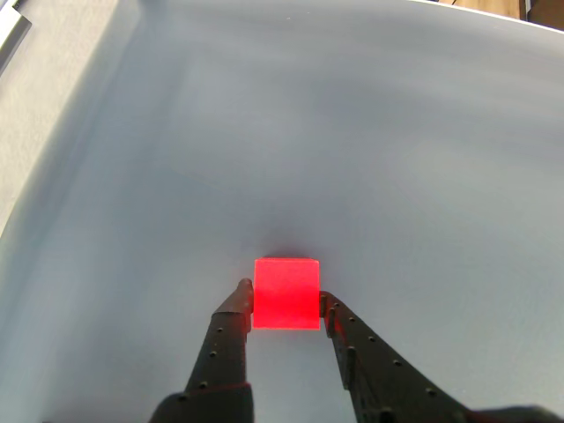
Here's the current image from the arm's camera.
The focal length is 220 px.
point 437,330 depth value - 15 centimeters
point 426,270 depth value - 16 centimeters
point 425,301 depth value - 16 centimeters
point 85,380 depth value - 15 centimeters
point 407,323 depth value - 15 centimeters
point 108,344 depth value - 15 centimeters
